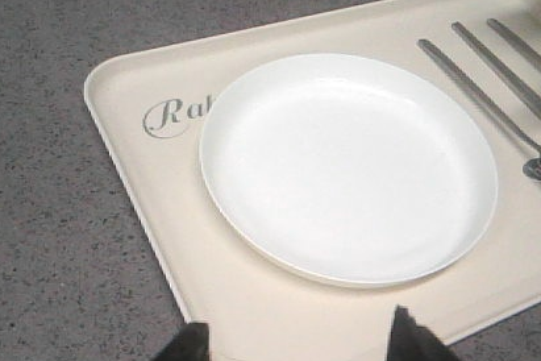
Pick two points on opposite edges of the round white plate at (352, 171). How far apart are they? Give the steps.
Actual size ≈ 18.1 cm
Opposite edges: (205, 123), (490, 218)
Apparent size = √((490 − 205)² + (218 − 123)²) = 300 px
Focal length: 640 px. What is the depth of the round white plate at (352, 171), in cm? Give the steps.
Depth = focal length × actual size / apparent size = 640 × 18.1 / 300 = 38.6 cm
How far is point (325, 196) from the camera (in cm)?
39.0
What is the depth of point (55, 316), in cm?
32.7
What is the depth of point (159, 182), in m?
0.383
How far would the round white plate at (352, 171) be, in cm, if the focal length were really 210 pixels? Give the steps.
Depth = focal length × actual size / apparent size = 210 × 18.1 / 300 = 12.7 cm
